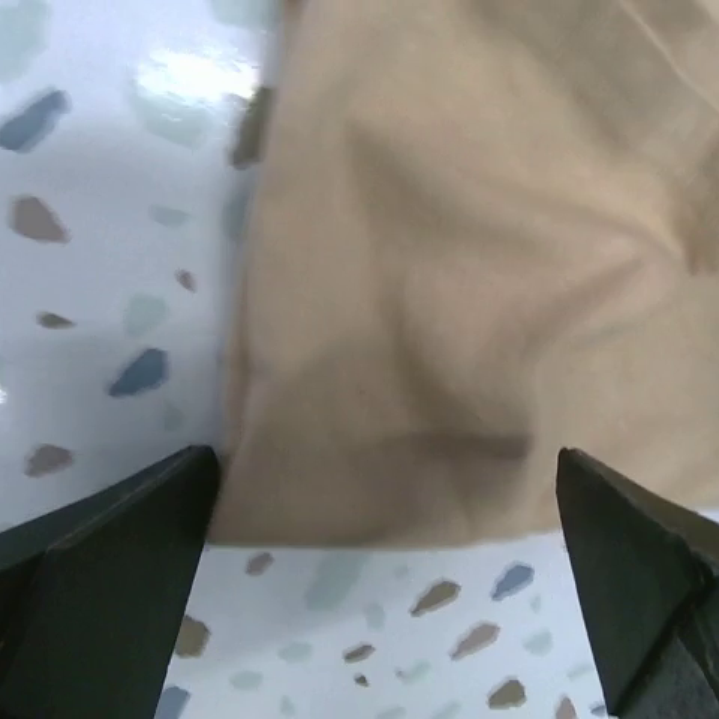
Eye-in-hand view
sideways offset of the tan cloth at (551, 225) from fingertips	4.5cm right.
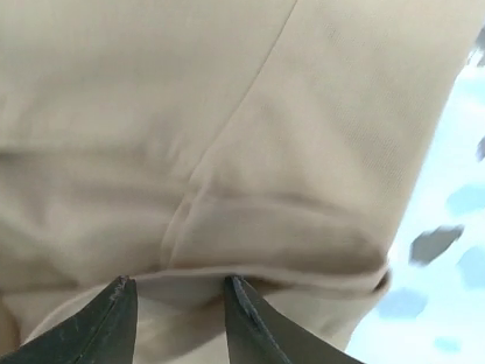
sideways offset of the tan cloth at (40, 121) from fingertips	4.9cm left.
